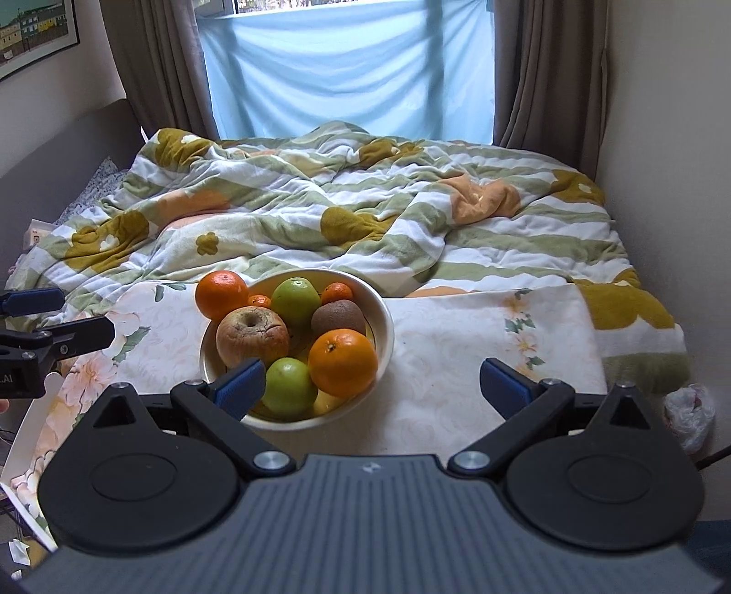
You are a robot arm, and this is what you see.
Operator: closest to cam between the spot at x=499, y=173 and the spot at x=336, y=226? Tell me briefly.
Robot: The spot at x=336, y=226, it seems.
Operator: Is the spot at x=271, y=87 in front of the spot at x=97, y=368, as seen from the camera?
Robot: No
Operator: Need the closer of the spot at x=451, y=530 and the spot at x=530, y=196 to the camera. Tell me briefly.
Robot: The spot at x=451, y=530 is nearer.
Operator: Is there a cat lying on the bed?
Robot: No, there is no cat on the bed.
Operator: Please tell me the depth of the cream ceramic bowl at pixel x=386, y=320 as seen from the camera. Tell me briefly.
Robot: Roughly 32.1 cm from the viewpoint.
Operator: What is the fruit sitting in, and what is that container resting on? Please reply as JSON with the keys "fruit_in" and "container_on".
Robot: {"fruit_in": "a round bowl", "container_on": "a table covered with a floral cloth"}
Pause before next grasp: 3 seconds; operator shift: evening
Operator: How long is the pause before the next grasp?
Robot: 3 seconds
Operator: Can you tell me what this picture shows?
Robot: A robot with dark arms faces a bowl of mixed fruit on a flower-patterned tablecloth, with a rumpled striped bed and a window covered by blue fabric behind it.
